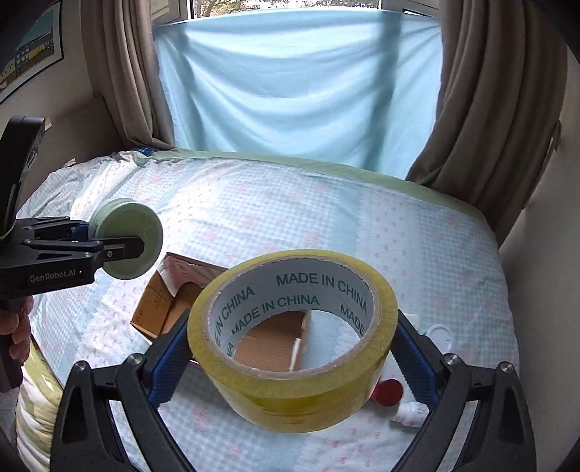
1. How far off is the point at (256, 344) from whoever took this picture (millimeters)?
398
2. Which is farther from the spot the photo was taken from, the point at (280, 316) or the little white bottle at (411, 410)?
point at (280, 316)
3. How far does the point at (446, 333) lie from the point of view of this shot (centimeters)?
33.3
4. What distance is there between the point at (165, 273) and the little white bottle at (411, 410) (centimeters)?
54.3
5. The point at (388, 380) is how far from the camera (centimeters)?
30.7
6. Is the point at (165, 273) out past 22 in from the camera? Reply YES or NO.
NO
